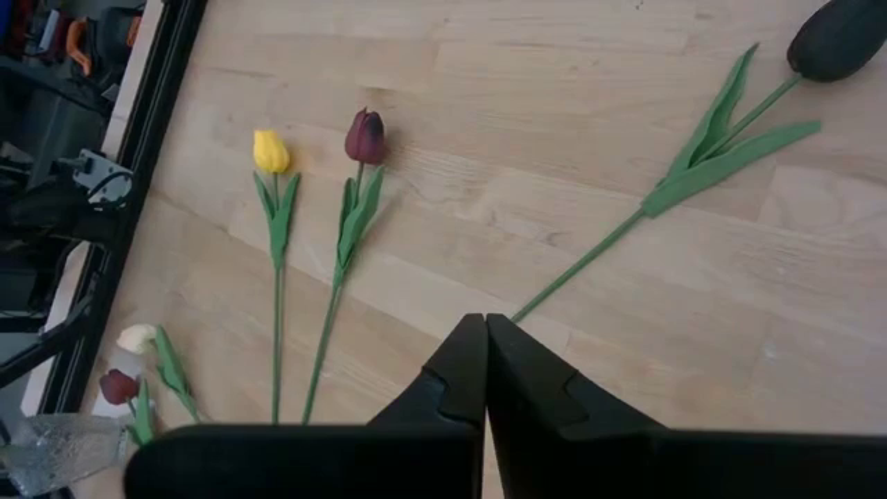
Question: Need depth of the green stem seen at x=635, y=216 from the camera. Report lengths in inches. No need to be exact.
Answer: 11 in

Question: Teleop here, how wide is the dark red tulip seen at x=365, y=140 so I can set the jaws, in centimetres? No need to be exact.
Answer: 3 cm

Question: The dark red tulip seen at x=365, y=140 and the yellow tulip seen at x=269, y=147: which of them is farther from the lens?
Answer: the yellow tulip

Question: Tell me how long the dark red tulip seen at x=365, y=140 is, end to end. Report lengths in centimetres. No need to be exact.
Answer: 4 cm

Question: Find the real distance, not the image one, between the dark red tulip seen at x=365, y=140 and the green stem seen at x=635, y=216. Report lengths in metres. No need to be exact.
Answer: 0.22 m

